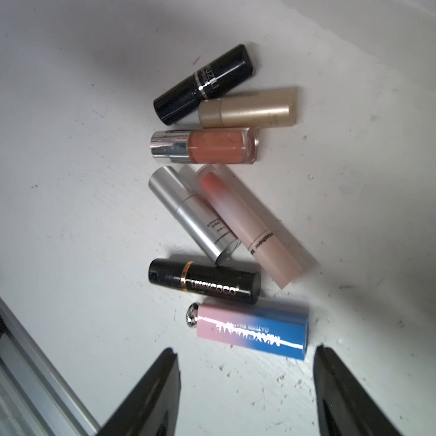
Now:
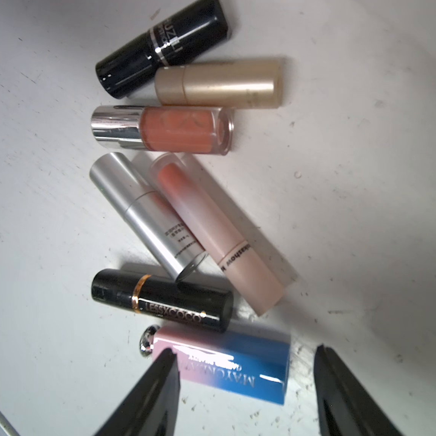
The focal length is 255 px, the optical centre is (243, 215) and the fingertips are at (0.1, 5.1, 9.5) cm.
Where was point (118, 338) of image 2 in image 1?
[166, 316]
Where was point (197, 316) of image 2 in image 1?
[233, 291]
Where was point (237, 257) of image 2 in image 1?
[263, 242]
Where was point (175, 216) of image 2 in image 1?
[214, 213]
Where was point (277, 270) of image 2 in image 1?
[296, 254]
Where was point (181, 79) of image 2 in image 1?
[218, 108]
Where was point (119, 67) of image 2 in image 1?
[170, 101]
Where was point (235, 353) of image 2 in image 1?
[263, 320]
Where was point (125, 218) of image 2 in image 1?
[175, 216]
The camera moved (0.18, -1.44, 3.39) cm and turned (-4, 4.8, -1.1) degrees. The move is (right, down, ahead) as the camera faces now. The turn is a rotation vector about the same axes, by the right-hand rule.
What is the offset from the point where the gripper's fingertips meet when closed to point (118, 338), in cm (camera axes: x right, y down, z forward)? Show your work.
Same point in image 1: (166, 316)
Lens distortion: small
Without the rotation = (166, 316) rotated by (4, -4.8, 1.1) degrees = (142, 297)
Parallax in y = 297 − 338 = -41 px
Pixels from centre = 297 − 215 = 82 px
Depth = (focal length × move down − pixels from centre × move ahead) ÷ parallax = (255 × (-1.44) − 82 × 3.39) ÷ (-41) = (-367.2 − 277.98) ÷ (-41) = -645.18 ÷ (-41) = 15.7 cm
Right of the camera ≈ -7.7 cm
Down from the camera ≈ 7.1 cm
From the fingertips = (right, down, depth) − fingertips = (-7.7, 7.1, 15.7) − (0.1, 5.1, 9.5) = (-7.8, 2.0, 6.2) cm
Would closing now pinch that exact spot? no
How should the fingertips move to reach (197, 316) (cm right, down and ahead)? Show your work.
Same point in image 1: (233, 291)
Lens distortion: small
Without the rotation = (233, 291) rotated by (4, -4.8, 1.1) degrees = (211, 272)
Parallax in y = 272 − 316 = -44 px
Pixels from centre = 272 − 215 = 57 px
Depth = (focal length × move down − pixels from centre × move ahead) ÷ parallax = (255 × (-1.44) − 57 × 3.39) ÷ (-44) = (-367.2 − 193.23) ÷ (-44) = -560.43 ÷ (-44) = 12.7 cm
Right of the camera ≈ -2.3 cm
Down from the camera ≈ 4.7 cm
From the fingertips = (right, down, depth) − fingertips = (-2.3, 4.7, 12.7) − (0.1, 5.1, 9.5) = (-2.4, -0.4, 3.2) cm
Would closing now pinch that exact spot? no
